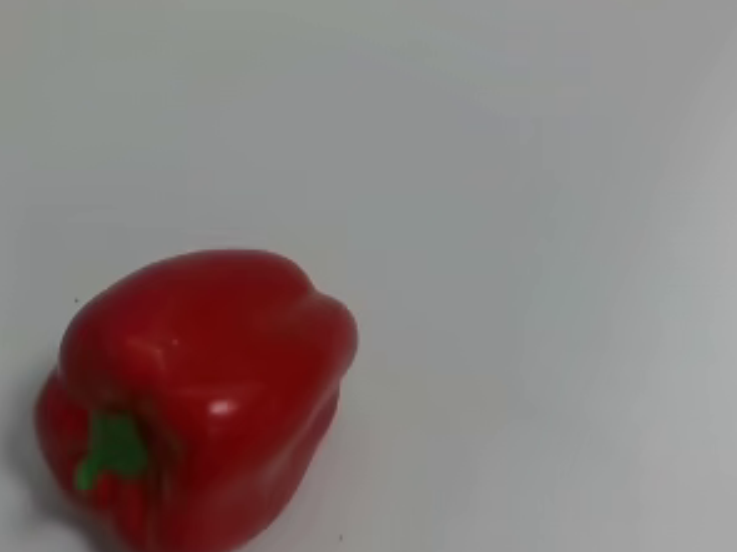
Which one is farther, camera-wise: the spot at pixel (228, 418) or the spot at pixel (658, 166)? The spot at pixel (658, 166).
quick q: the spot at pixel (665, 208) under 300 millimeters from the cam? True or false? False.
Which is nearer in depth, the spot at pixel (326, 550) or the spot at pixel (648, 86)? The spot at pixel (326, 550).
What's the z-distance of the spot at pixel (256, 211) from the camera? About 514 millimeters.
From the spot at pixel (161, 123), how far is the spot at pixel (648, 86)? About 179 millimeters.
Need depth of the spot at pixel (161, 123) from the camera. About 542 millimeters.
